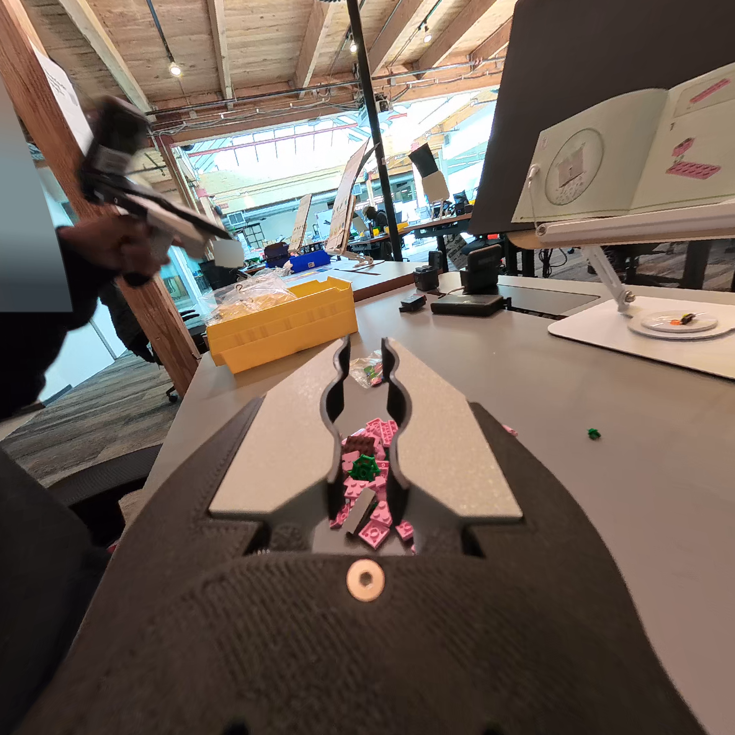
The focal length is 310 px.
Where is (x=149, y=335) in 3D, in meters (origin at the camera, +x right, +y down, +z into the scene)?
(-1.262, -0.183, 1.788)

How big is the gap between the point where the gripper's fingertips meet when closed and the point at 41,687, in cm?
27.6

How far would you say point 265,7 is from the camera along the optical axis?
142.22 inches

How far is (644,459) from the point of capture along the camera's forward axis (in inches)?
8.57

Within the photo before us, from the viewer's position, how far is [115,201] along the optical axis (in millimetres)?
338

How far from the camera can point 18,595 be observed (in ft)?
0.655

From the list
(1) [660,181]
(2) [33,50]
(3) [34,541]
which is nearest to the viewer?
(3) [34,541]

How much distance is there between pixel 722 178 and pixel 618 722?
1.195 ft

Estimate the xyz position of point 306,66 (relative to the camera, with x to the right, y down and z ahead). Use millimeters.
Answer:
(-914, -4514, 4617)

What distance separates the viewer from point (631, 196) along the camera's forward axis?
28.7cm

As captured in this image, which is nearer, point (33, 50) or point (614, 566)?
point (614, 566)

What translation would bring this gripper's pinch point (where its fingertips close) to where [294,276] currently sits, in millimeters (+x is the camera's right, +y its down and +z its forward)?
(-424, -517, 1650)

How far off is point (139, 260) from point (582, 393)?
53.4cm

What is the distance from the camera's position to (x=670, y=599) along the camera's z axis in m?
0.148

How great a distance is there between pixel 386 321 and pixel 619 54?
0.463 metres

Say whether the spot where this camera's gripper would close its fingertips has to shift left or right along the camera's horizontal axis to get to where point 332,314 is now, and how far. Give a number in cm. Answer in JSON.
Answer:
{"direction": "left", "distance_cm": 6.9}

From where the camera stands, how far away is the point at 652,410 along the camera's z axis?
258 millimetres

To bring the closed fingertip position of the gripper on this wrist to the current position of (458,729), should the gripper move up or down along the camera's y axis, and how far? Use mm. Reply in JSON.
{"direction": "down", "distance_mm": 58}

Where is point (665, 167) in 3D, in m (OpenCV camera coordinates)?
(0.257, -0.172, 0.266)

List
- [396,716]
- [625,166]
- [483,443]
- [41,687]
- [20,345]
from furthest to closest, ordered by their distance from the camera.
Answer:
[20,345]
[625,166]
[41,687]
[483,443]
[396,716]

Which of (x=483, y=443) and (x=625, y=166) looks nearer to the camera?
(x=483, y=443)

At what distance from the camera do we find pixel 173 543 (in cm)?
5.8

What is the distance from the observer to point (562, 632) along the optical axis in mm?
45

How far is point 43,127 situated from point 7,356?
180.1 cm

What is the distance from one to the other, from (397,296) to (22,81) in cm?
193.4

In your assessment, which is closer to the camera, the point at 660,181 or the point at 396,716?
the point at 396,716

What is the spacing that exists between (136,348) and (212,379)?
6.550 ft
